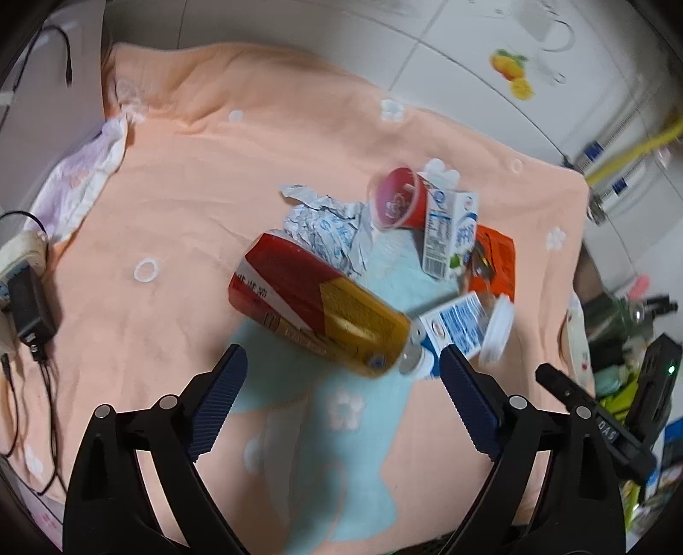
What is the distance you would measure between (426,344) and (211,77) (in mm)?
413

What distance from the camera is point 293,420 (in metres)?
0.192

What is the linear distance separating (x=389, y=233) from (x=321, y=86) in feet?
0.718

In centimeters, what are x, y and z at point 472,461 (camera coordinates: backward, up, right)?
(-22.3, -21.7, 15.0)

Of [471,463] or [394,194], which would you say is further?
[394,194]

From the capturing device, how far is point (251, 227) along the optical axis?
0.870 feet

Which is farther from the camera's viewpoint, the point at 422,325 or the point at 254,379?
the point at 422,325

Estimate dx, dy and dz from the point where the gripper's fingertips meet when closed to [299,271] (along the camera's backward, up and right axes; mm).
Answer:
(-56, 38, -31)

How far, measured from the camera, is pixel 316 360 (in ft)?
0.742

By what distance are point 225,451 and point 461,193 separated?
343 millimetres

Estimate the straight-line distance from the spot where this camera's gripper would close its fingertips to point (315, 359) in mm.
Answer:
107

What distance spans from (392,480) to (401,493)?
0.019m

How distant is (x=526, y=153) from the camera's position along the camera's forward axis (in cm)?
35.4

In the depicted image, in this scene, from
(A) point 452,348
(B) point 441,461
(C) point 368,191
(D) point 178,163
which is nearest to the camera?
(A) point 452,348

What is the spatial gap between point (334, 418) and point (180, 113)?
0.431 metres

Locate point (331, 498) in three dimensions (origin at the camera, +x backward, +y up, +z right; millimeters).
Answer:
(-165, -190, -11)

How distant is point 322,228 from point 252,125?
0.690ft

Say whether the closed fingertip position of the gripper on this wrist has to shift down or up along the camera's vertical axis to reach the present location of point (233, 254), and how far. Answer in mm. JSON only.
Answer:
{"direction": "up", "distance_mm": 56}

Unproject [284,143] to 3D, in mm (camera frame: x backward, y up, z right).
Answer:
(-330, 185, -82)

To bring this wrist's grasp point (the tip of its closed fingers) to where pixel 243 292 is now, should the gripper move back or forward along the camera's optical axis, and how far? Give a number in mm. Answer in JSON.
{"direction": "forward", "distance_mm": 46}

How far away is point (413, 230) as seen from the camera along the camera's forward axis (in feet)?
1.197

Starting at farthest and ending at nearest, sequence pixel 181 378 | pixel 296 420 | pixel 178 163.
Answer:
pixel 178 163, pixel 296 420, pixel 181 378

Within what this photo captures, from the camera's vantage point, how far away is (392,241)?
33.7 centimetres

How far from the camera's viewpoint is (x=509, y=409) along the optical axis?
0.210ft

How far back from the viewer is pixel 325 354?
19.9 cm

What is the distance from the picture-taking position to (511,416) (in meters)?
0.062

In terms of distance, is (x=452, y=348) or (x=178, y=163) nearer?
(x=452, y=348)
